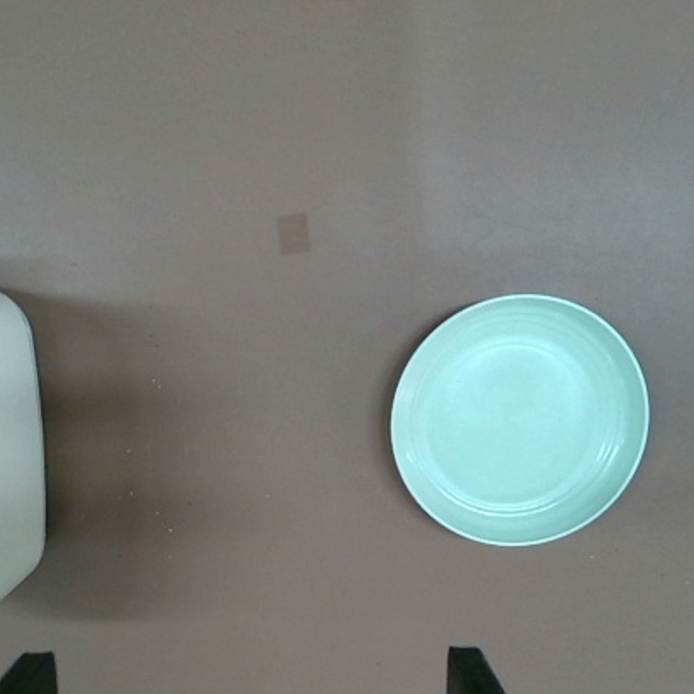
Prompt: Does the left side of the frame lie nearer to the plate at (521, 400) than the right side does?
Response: no

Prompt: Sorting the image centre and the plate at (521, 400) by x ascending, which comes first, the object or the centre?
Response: the centre

